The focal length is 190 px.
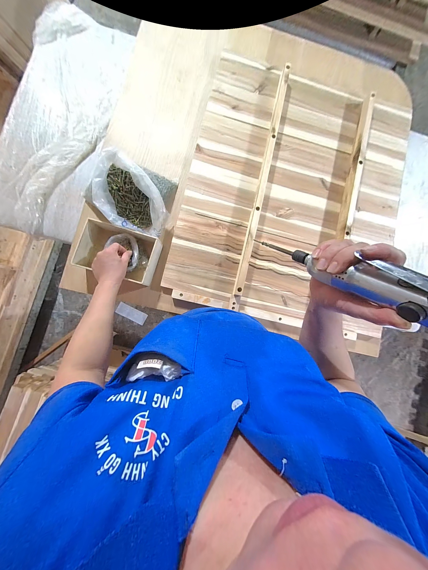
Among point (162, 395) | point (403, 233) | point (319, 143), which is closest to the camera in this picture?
point (162, 395)

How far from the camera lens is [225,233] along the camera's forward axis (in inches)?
22.88

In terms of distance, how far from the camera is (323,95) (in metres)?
0.650

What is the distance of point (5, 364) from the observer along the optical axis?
102.8 centimetres

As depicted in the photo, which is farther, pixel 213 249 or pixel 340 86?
pixel 340 86

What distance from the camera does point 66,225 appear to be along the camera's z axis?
0.624 meters

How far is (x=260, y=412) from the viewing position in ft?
0.608

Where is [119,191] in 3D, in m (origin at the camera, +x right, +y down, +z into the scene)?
(-0.270, -0.268, 0.538)

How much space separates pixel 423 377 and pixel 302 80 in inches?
79.62

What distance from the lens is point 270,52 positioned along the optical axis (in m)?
0.656

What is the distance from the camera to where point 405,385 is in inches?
55.35

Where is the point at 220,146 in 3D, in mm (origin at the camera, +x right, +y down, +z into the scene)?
(21, -445, 602)

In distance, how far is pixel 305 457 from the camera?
0.141 m

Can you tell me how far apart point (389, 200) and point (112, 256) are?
88.3 centimetres

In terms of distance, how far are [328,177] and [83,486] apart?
2.788 feet

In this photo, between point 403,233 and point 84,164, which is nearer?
point 84,164

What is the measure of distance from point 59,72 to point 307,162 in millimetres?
913

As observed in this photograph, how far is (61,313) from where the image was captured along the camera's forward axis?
1.277m

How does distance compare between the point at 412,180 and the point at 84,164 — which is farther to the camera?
the point at 412,180

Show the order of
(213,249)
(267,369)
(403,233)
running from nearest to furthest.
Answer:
(267,369) < (213,249) < (403,233)

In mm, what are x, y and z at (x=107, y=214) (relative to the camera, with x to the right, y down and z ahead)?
(-275, -182, 486)

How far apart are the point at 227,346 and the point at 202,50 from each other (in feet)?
3.219

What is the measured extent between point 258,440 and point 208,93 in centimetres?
90.0
